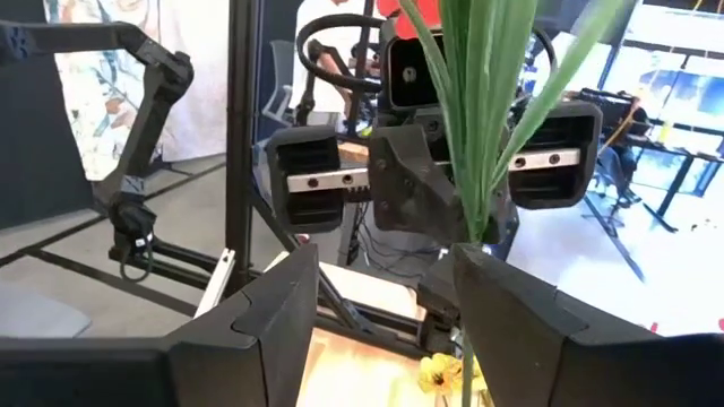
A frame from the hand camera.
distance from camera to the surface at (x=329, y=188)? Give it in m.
0.21 m.
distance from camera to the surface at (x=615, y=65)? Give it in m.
3.59 m.
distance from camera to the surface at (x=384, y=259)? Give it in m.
2.13 m.
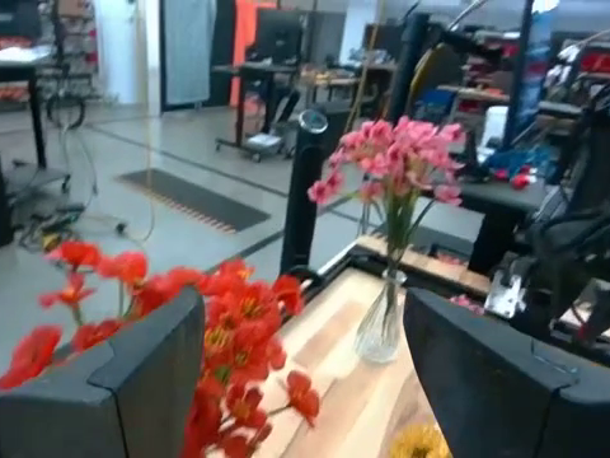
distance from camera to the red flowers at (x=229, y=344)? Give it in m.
0.22 m.
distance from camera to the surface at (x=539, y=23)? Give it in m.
1.07 m.
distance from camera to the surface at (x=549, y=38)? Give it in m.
1.14 m.
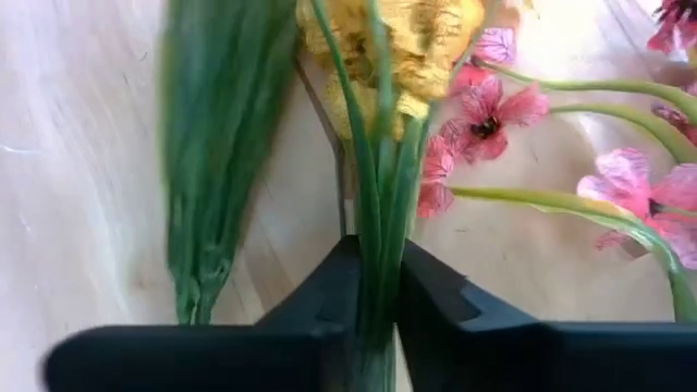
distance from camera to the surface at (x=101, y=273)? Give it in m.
0.12 m.
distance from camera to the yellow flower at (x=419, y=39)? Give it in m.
0.09 m.
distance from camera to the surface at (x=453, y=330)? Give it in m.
0.06 m.
